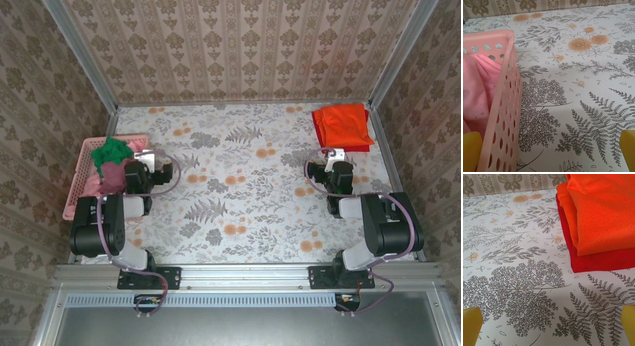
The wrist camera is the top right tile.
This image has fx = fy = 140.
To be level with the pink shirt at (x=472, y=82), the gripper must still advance 2.3 inches.
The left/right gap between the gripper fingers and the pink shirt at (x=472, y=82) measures 3.1 inches left.
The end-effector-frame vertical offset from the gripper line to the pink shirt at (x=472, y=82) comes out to 0.5 inches up.
